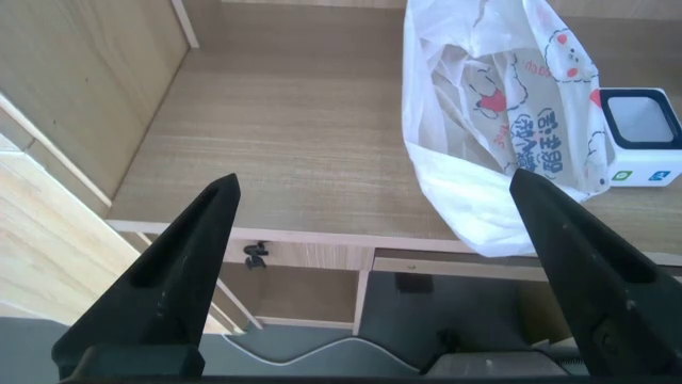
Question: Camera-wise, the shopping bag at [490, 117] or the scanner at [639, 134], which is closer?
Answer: scanner

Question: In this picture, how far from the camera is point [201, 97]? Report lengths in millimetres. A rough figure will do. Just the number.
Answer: 517

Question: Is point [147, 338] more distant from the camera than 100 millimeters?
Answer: no

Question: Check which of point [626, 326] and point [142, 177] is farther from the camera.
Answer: point [142, 177]

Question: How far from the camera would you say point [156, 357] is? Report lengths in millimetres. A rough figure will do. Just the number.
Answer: 63

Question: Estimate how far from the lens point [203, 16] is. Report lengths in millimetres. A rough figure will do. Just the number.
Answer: 585

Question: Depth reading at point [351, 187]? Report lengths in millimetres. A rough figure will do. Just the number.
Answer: 433

